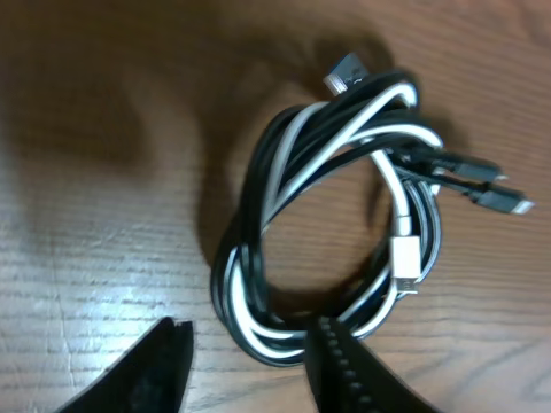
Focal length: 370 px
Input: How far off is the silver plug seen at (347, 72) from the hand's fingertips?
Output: 9.8cm from the fingertips.
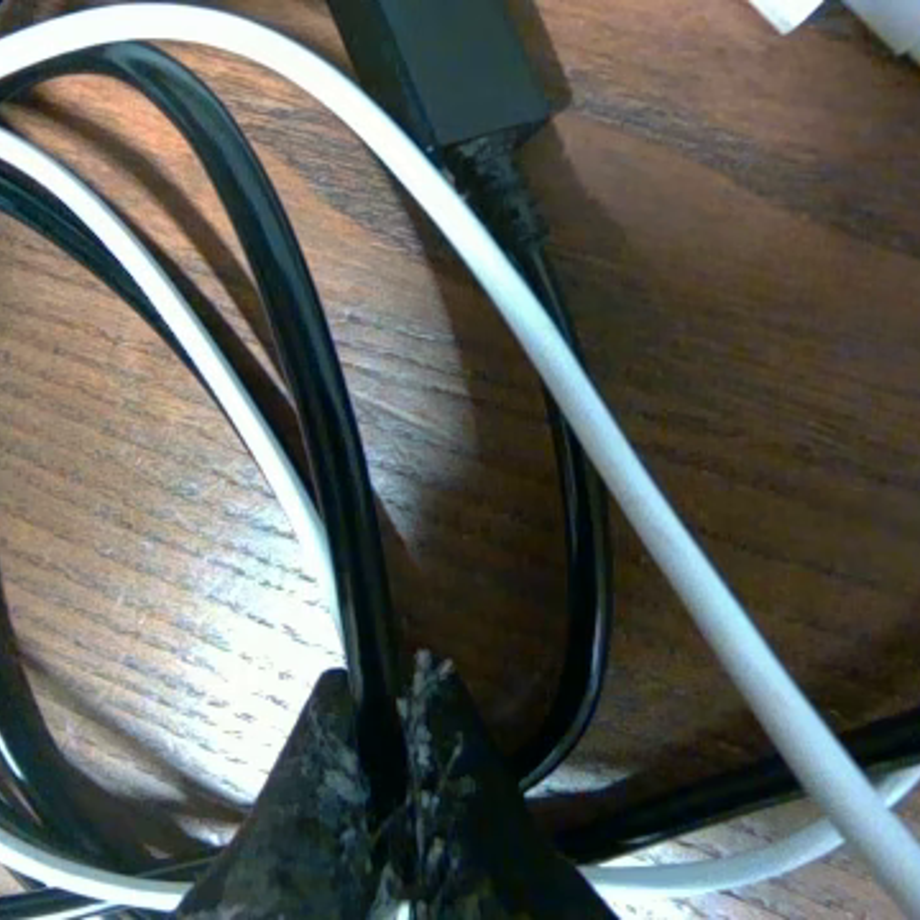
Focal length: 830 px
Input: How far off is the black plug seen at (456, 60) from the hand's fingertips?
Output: 7.5cm from the fingertips.
